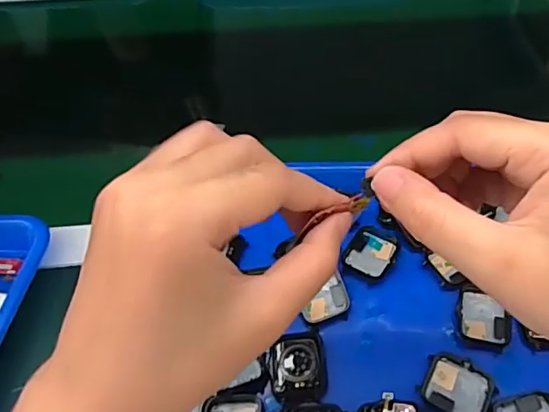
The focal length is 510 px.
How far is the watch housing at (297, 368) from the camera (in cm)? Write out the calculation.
Edge pixels: (298, 334), (298, 403)
Physical span ≈ 4.6 cm
Span in the image = 403 - 334 = 69 px
Depth = focal length * physical span / span in the image = 510 * 4.6 / 69 = 34.0 cm
